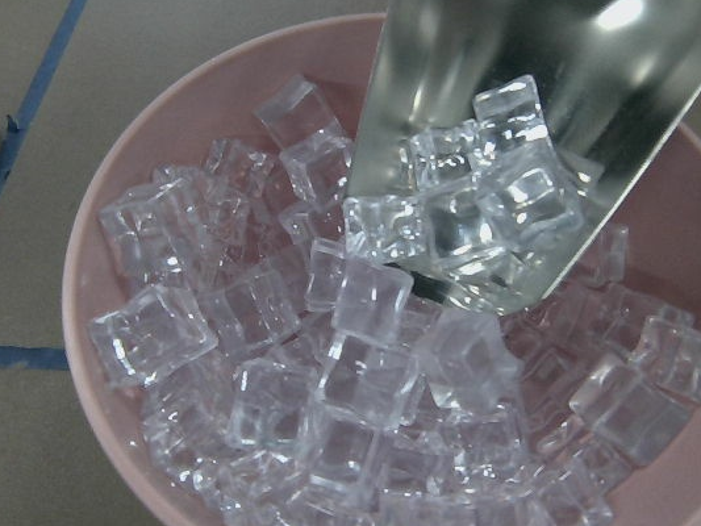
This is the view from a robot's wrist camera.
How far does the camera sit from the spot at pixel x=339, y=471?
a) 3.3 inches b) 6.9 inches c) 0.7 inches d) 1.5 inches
b)
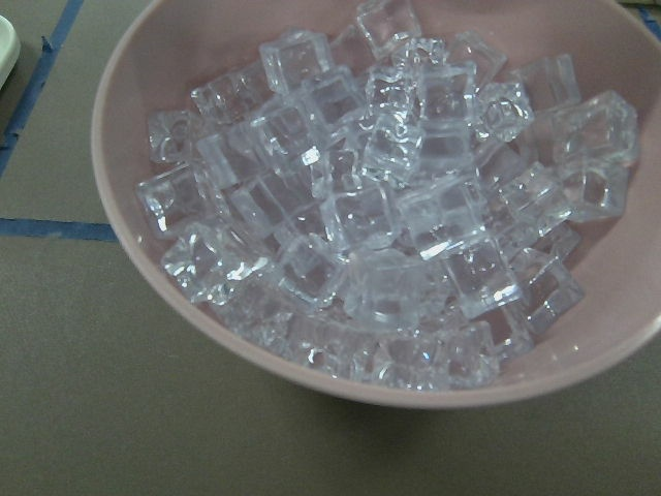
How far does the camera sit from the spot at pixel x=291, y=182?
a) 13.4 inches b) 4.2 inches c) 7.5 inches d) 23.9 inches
c)
